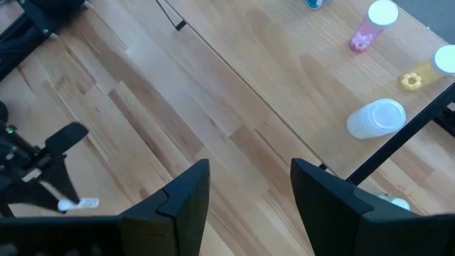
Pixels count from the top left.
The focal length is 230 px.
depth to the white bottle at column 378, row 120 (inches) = 8.2
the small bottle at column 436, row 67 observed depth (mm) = 206
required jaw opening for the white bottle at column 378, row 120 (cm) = 3.1
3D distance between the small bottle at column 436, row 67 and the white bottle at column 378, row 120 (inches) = 2.8
